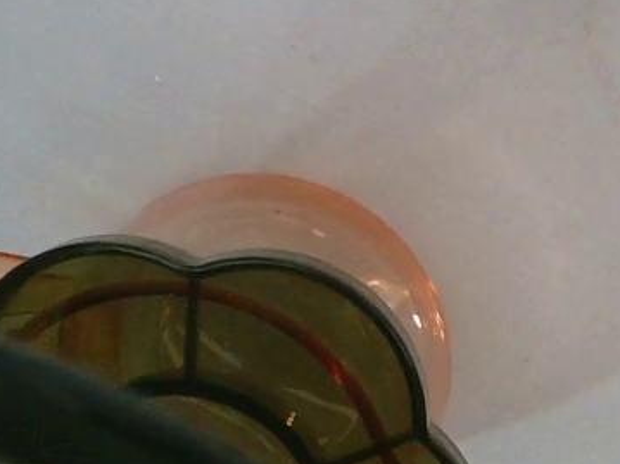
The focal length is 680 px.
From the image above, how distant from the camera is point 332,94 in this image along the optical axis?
0.623 feet

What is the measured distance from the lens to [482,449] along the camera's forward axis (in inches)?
7.64

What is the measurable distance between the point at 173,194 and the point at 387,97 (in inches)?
2.60

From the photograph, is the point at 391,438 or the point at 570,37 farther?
the point at 570,37

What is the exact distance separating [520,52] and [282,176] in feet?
0.24

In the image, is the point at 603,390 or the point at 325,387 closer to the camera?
the point at 325,387

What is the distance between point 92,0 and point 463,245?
0.403 feet

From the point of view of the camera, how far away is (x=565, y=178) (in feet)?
0.60

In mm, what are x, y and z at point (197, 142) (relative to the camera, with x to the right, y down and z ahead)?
(-31, -25, 195)

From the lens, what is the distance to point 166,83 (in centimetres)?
19.5

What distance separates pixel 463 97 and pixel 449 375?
7.8cm

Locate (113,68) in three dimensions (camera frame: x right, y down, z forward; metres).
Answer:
(-0.054, -0.045, 0.196)

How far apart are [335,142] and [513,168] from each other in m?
0.05

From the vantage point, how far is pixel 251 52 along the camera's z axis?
0.628 ft

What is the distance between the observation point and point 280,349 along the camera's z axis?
4.02 inches

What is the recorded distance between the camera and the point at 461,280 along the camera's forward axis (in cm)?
19.0

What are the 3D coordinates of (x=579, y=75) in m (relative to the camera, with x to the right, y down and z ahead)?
(0.072, -0.042, 0.182)

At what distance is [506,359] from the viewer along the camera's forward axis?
19.1cm

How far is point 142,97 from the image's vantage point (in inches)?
7.71

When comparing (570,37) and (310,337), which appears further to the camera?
(570,37)

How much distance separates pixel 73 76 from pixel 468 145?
0.367ft
